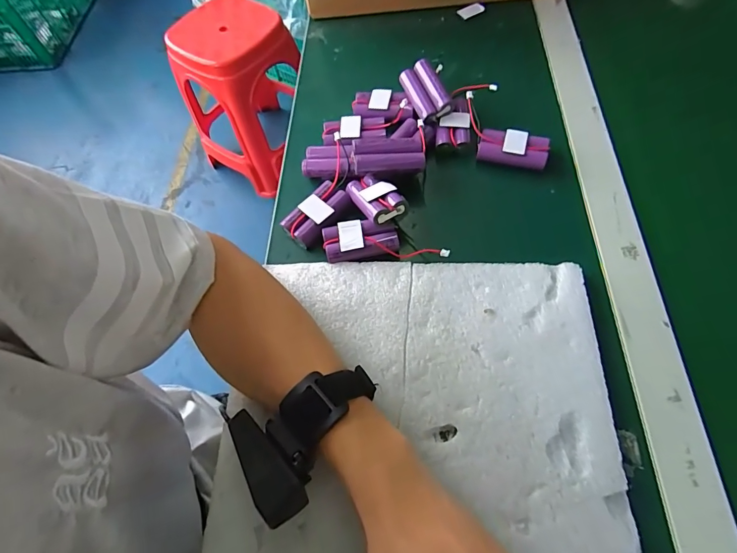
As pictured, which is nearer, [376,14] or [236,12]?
[376,14]

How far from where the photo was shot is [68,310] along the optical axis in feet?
0.691

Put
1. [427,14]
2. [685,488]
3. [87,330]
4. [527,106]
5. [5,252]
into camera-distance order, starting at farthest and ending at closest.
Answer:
[427,14], [527,106], [685,488], [87,330], [5,252]

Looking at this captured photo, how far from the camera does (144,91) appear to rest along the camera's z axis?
1685mm

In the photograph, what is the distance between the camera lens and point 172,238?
0.269 meters

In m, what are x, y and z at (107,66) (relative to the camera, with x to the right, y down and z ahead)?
(-1.147, -0.920, 1.756)

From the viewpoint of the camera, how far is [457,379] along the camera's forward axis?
0.302 meters

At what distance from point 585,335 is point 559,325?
2.0cm

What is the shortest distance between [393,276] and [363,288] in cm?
2.8

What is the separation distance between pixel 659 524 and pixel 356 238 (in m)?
0.293

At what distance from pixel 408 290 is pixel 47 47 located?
2210mm

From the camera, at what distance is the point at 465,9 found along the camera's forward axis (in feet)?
1.700

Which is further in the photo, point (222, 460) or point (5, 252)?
point (222, 460)

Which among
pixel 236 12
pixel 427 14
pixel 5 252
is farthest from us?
pixel 236 12

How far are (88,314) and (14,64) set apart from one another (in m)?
2.242

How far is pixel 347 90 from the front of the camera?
1.599 ft

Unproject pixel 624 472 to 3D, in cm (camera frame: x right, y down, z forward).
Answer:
(17.3, 13.2, 26.9)

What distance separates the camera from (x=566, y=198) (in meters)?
0.383

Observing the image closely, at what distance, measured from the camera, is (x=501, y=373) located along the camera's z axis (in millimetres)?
301

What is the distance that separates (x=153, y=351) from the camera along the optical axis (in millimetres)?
283

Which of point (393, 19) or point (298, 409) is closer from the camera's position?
point (298, 409)

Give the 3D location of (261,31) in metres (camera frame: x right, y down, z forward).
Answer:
(-0.274, -0.627, 1.023)

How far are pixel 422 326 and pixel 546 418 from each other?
0.359 ft
